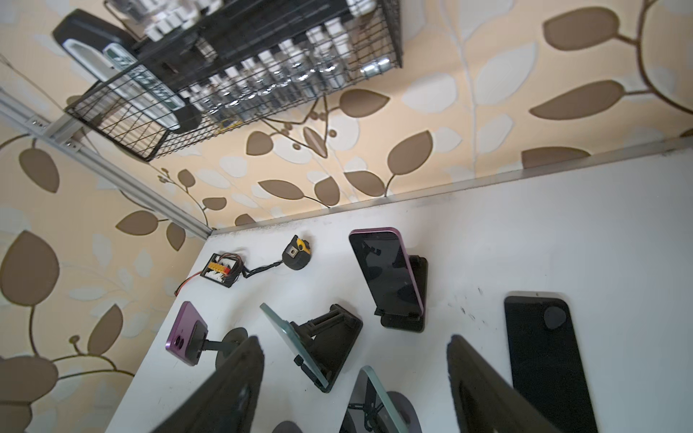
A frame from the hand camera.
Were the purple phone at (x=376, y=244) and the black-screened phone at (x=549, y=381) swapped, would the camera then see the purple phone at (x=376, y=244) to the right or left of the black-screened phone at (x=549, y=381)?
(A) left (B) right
B
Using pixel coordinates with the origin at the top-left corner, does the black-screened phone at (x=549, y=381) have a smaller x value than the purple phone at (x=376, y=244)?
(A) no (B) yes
A
